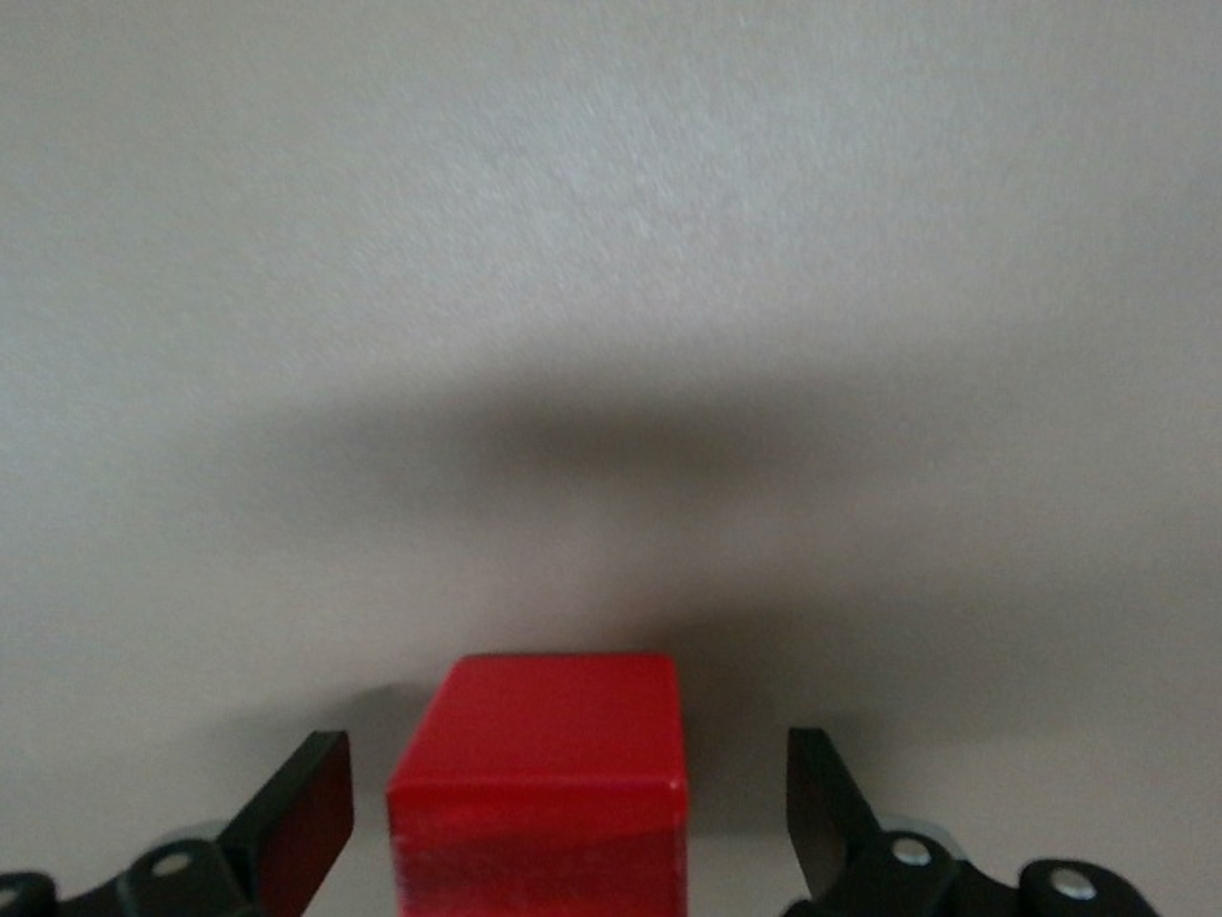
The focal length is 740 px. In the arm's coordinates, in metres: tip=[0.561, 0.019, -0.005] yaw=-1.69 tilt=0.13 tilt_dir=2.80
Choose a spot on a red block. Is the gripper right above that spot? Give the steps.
Red block: at (539, 774)
Spot straight below the gripper: (570, 746)
Error right in the image ~ -0.001 m
Error up in the image ~ 0.020 m (measured parallel to the ground, though from here the point appears below the landing spot)
Image right, in the arm's axes = (cos(yaw), sin(yaw)) = (cos(-1.69), sin(-1.69)) = (-0.119, -0.993)
Image up, in the arm's axes = (-sin(yaw), cos(yaw)) = (0.993, -0.119)
Move = error right * image right + error up * image up = -0.001 * (-0.119, -0.993) + 0.020 * (0.993, -0.119) = (0.020, -0.001) m
Target = tip + move = (0.561, 0.019) + (0.020, -0.001) = (0.581, 0.018) m
Length of the move = sqrt(0.020**2 + (-0.001)**2) = 0.02002 m
Lined up (within 0.02 m)? 0.02002 >= 0.02, so no
